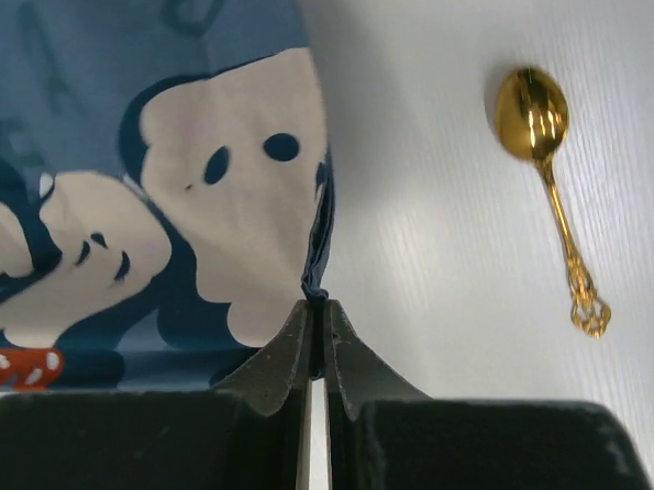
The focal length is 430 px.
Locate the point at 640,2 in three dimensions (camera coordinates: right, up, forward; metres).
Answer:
(0.144, 0.111, 0.195)

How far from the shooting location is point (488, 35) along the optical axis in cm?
21.5

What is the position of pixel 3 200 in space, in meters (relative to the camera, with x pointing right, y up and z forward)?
(-0.205, 0.028, 0.271)

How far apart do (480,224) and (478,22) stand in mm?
107

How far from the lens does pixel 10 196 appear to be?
27.1cm

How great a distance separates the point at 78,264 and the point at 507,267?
0.26 metres

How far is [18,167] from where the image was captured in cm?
26.9

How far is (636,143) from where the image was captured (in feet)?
0.70

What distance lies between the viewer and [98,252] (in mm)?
268

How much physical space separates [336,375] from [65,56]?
25.6cm

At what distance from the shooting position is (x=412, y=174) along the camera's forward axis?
249 millimetres

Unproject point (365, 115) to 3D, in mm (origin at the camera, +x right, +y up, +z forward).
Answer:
(22, 73, 245)

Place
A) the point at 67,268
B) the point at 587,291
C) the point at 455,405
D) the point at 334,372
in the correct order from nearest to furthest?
the point at 455,405 < the point at 334,372 < the point at 587,291 < the point at 67,268

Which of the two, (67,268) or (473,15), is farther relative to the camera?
(67,268)

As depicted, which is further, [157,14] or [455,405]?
[157,14]

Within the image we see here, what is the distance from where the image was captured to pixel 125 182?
259 mm

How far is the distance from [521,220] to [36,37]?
29.4cm

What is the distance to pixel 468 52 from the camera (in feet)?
0.72

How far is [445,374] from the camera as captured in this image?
0.29 m

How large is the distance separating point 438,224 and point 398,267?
0.04 metres

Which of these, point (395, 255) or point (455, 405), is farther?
point (395, 255)

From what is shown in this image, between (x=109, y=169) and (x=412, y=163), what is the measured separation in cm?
18.1

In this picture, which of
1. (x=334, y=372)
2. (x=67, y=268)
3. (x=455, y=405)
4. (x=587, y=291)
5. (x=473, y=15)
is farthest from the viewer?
(x=67, y=268)
